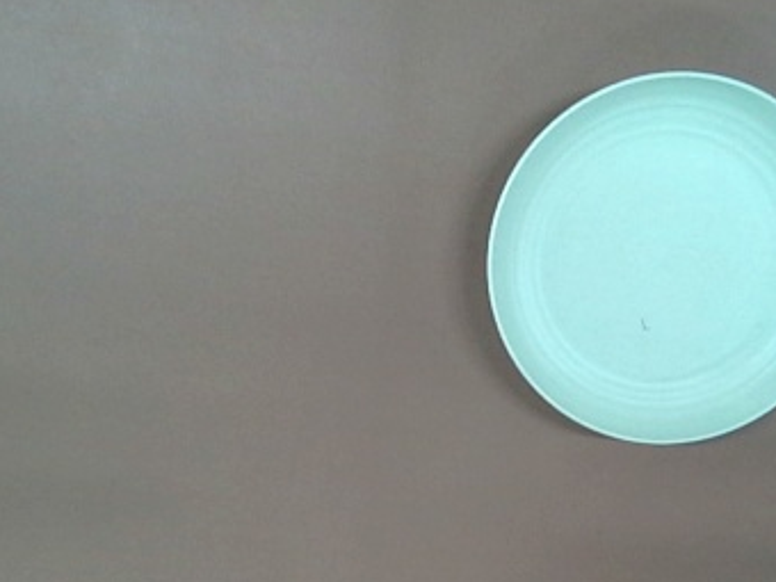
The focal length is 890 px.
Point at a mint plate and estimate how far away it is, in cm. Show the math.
Location: (672, 256)
Edges: (672, 71), (672, 443)
Span in the image = 443 - 71 = 372 px
Physical span: about 22.6 cm
Distance = focal length * physical span / span in the image = 890 * 22.6 / 372 = 54.1 cm
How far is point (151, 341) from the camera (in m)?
0.578
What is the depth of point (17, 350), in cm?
58.0
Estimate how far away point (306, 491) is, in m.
0.600
